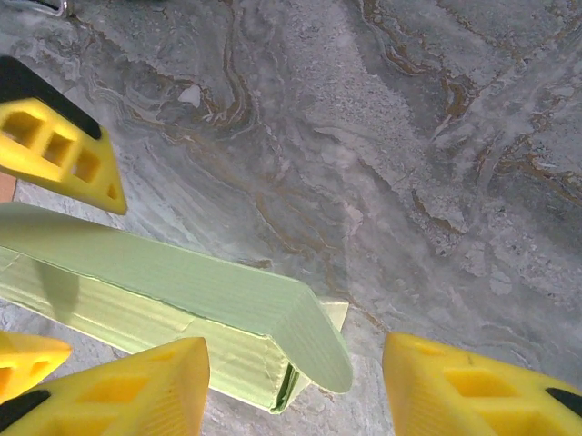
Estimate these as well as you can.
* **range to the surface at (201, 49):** 296 mm
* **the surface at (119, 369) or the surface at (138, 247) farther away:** the surface at (138, 247)
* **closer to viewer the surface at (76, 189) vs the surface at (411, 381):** the surface at (411, 381)
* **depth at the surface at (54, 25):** 349 mm
